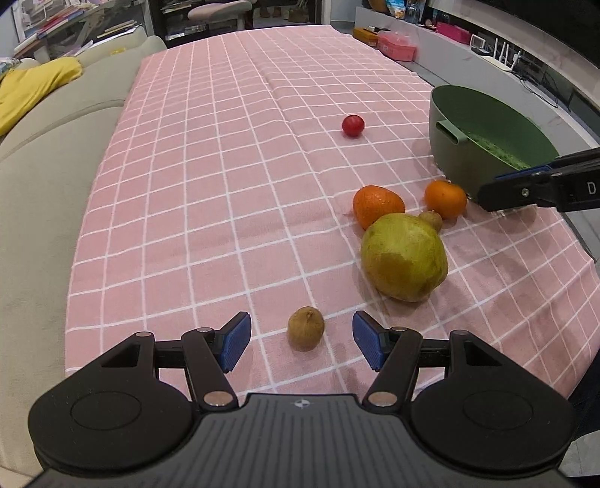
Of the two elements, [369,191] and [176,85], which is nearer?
[369,191]

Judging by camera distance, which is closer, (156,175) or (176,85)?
(156,175)

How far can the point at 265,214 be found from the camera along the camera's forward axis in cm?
26.7

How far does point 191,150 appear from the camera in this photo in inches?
12.95

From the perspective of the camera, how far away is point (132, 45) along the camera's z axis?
2.807ft

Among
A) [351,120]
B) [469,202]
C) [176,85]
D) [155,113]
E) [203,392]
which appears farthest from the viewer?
[176,85]

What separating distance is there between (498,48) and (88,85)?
211.8 cm

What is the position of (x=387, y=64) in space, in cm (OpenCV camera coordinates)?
(19.9, -43.6, 53.2)

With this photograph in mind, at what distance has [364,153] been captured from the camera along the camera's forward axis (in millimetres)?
323

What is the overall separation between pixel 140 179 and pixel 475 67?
6.128ft

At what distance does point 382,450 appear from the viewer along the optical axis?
4.4 centimetres

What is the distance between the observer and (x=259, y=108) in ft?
1.260

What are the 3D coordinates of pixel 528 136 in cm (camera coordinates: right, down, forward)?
(32.5, -16.5, 28.0)

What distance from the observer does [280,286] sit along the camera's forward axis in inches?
8.89

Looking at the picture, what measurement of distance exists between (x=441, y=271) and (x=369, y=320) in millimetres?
91

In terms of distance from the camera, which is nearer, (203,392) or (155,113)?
(203,392)

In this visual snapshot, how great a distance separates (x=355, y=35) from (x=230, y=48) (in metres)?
1.980

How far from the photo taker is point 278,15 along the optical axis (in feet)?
8.990

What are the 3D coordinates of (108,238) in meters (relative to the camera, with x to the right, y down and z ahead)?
(-0.211, -0.013, 0.253)

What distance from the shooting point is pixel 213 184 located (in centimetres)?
29.2

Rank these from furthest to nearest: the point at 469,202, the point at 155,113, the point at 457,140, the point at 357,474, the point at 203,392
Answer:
the point at 155,113
the point at 469,202
the point at 457,140
the point at 203,392
the point at 357,474

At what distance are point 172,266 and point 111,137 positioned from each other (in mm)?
341

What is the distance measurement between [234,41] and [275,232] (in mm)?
758
